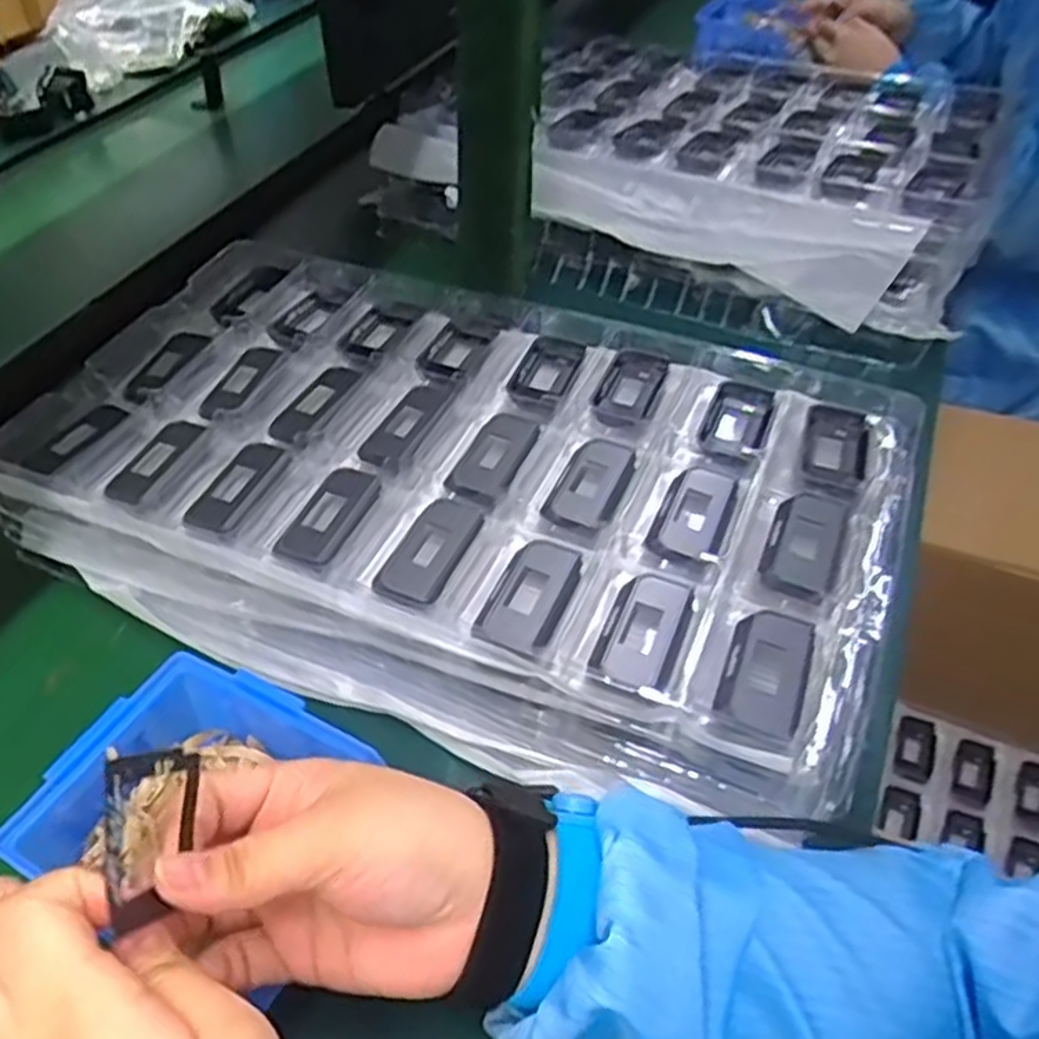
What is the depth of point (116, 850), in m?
0.263
